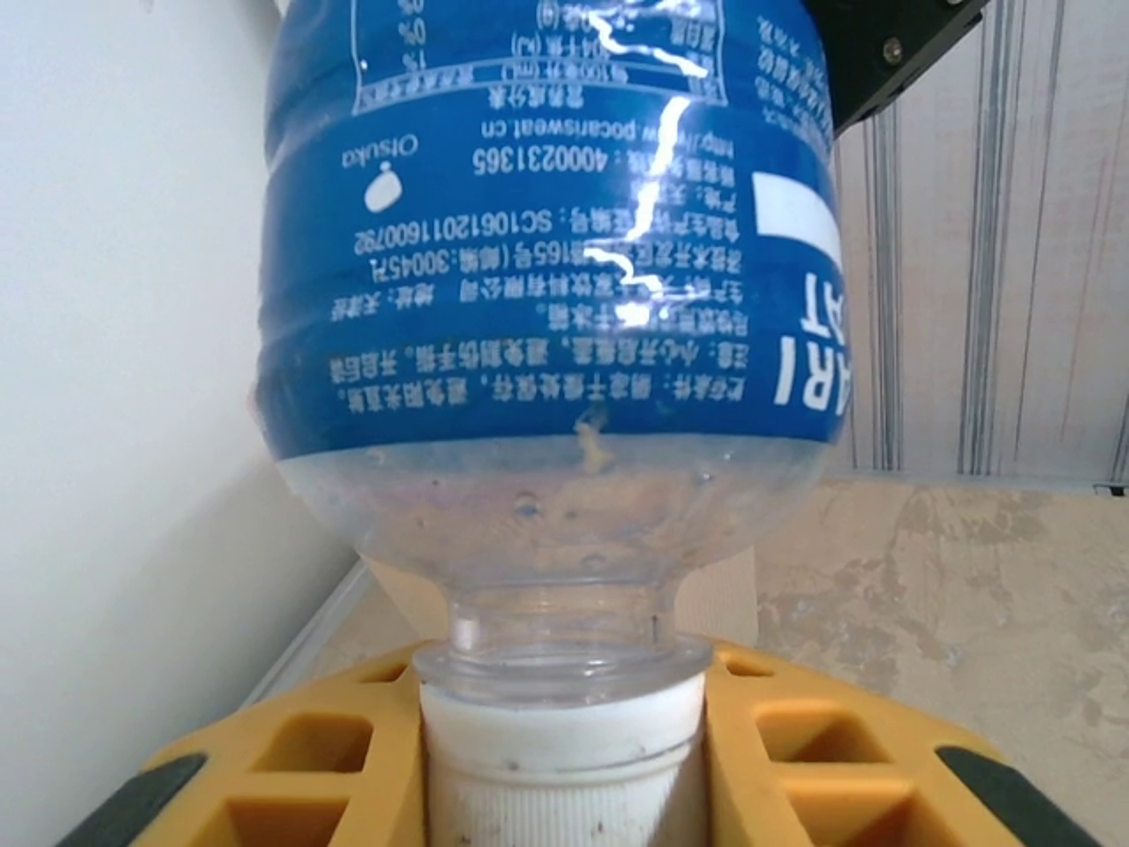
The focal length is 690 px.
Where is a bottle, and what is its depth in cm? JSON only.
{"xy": [554, 362], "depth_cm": 5.7}
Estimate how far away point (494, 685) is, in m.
0.07
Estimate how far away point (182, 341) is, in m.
0.61
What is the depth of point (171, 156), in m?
0.59
